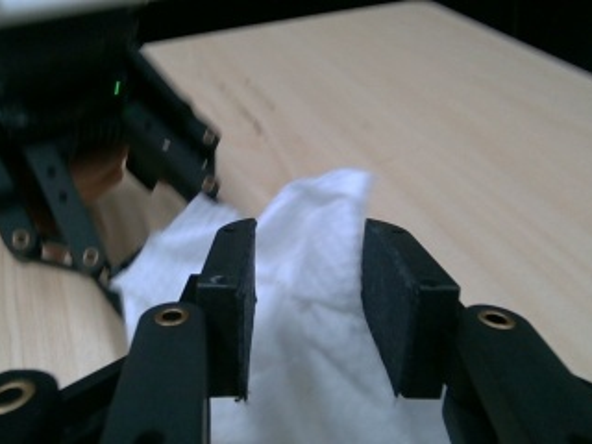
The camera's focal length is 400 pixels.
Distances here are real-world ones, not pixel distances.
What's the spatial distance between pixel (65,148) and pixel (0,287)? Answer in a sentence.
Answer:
Pixel (0,287) lies at a distance from pixel (65,148) of about 107 mm.
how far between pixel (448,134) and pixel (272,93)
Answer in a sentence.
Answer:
The segment joining pixel (448,134) and pixel (272,93) has a length of 151 mm.
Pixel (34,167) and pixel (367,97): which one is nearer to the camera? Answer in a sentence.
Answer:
Comparing pixel (34,167) and pixel (367,97), the smaller distance from the camera belongs to pixel (34,167).
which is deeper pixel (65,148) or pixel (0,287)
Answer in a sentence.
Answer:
Comparing pixel (0,287) and pixel (65,148), the more distant object is pixel (0,287).
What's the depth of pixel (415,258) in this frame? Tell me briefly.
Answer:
Pixel (415,258) is at a depth of 81 mm.
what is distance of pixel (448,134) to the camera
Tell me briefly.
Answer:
The distance from the camera to pixel (448,134) is 325 mm.
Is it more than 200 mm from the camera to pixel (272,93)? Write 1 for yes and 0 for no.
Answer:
1
